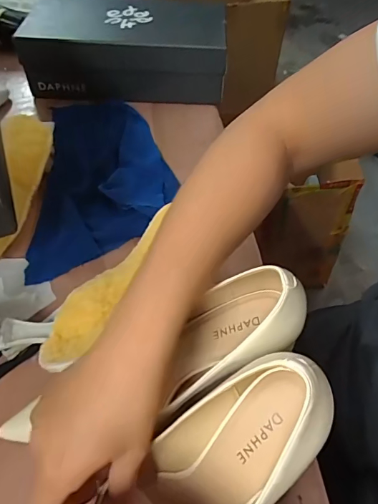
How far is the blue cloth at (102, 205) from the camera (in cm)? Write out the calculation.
Edge pixels: (69, 105), (69, 271)
Real size: about 21.1 cm
Apparent size = 271 - 105 = 166 px
Focal length: about 410 px
Distance from the camera = focal length * real size / apparent size = 410 * 21.1 / 166 = 52.1 cm
